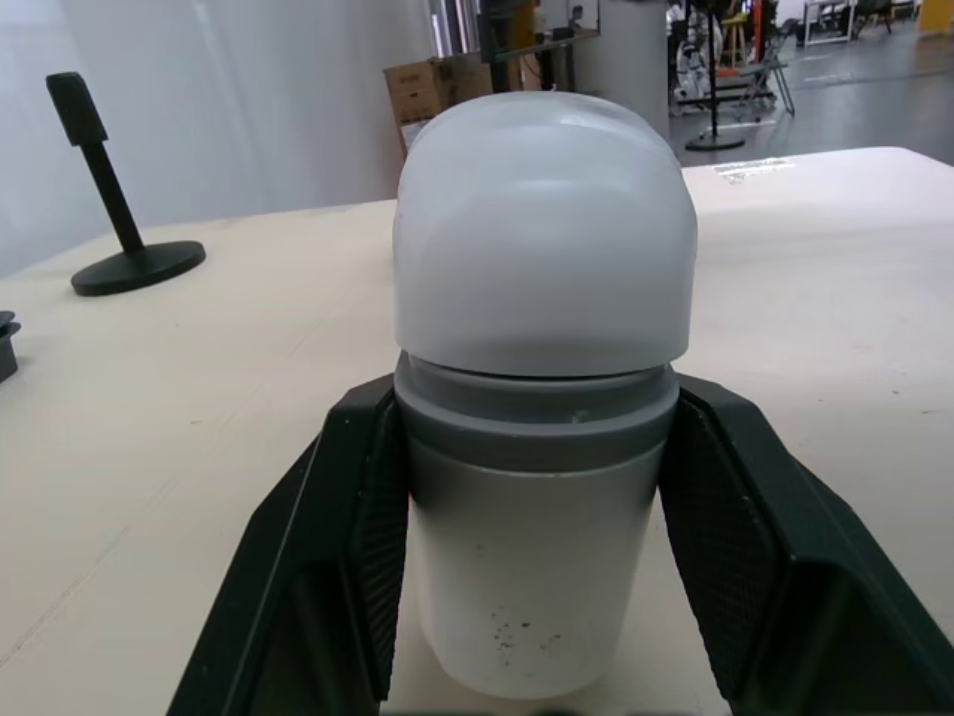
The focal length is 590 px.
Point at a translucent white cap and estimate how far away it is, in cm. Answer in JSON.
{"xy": [544, 223], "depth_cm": 6.7}
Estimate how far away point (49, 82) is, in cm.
41.8
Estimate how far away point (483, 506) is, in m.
0.08
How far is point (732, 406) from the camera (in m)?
0.08
